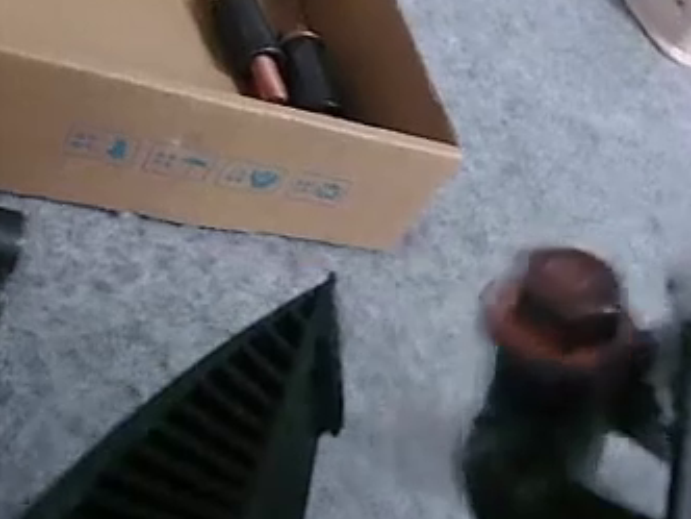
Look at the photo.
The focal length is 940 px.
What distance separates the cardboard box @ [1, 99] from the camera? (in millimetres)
Around 232 millimetres

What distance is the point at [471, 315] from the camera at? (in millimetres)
Around 336 millimetres

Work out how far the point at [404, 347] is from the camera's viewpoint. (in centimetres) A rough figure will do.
Around 31 centimetres

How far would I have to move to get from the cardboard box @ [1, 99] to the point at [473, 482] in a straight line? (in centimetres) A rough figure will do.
Around 16 centimetres

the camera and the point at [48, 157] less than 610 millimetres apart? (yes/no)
Yes

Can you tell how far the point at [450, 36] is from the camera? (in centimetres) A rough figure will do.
Around 47 centimetres

